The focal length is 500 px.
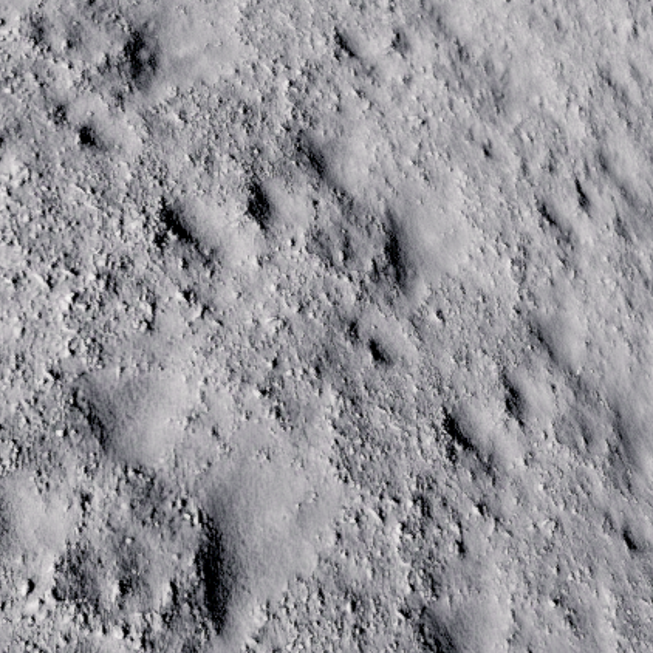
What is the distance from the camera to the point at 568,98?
9060mm

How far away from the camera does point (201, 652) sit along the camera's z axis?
440 cm

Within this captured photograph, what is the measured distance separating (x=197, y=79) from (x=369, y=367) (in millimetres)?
4264

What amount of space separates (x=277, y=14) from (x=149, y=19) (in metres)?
1.88

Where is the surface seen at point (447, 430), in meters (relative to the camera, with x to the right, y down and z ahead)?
(1.45, 1.23, 6.03)

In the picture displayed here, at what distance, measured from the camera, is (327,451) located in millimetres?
5360

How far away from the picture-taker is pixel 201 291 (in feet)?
17.6

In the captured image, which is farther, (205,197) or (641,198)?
(641,198)

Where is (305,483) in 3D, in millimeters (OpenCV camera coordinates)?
(-215, 1579, 5163)

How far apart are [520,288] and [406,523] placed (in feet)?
12.4

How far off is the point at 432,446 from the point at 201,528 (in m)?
2.70

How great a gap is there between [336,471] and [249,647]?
1703 mm

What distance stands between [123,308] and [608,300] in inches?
282

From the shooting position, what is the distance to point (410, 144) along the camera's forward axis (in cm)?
722

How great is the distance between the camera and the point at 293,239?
6003 mm

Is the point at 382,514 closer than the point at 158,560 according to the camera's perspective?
No

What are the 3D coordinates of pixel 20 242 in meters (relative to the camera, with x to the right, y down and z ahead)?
(-3.01, -0.84, 4.80)

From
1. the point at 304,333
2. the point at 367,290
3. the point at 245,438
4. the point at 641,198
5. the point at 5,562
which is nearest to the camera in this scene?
the point at 5,562

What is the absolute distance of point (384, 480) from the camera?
5518 millimetres

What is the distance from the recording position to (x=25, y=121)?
17.0 feet

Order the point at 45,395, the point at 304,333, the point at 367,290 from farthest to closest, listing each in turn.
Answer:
the point at 367,290 > the point at 304,333 > the point at 45,395

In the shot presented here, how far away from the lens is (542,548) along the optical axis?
6033 mm

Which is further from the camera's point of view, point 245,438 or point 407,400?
point 407,400
